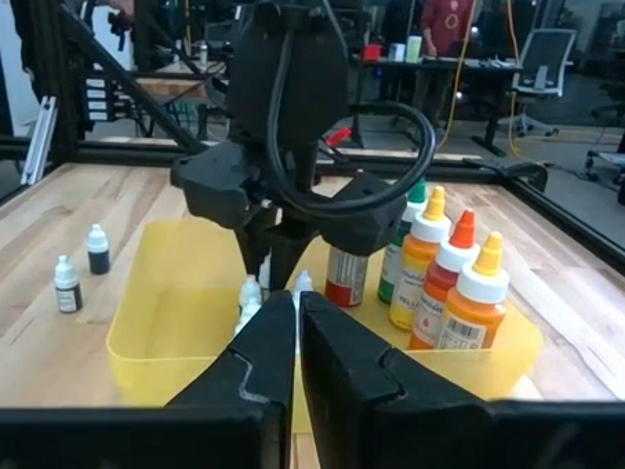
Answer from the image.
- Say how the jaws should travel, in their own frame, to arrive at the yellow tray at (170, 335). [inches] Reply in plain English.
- Roughly 3.2 in to the left, 5.5 in down and 8.3 in forward.
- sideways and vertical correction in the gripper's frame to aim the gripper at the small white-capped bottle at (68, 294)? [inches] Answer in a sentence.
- The in-plane displacement from the gripper axis to the small white-capped bottle at (68, 294) amounts to 6.7 in to the left and 4.6 in down.
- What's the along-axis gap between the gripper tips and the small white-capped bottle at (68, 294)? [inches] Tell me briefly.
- Something like 9.2 in.
